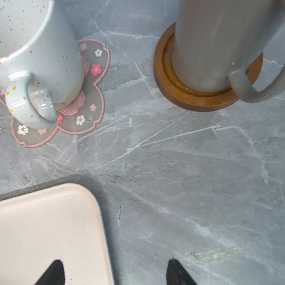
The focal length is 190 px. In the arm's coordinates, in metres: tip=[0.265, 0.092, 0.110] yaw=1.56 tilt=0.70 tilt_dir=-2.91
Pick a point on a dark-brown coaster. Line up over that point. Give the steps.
Dark-brown coaster: at (175, 86)
Where the gripper would land: (132, 236)
Gap right in the picture ≈ 0.050 m
Gap up in the picture ≈ 0.145 m
Picture right, in the arm's axes = (cos(yaw), sin(yaw)) = (cos(1.56), sin(1.56)) = (0.011, 1.000)
Picture up, in the arm's axes = (-sin(yaw), cos(yaw)) = (-1.000, 0.011)
Move = gap right × picture right + gap up × picture up = 0.050 × (0.011, 1.000) + 0.145 × (-1.000, 0.011) = (-0.144, 0.052) m
New position = tip + move = (0.265, 0.092) + (-0.144, 0.052) = (0.121, 0.144) m
Distance to move = √((-0.144)² + 0.052²) = 0.153 m
Lined up before the move (within 0.02 m)? 0.153 ≥ 0.02, so no
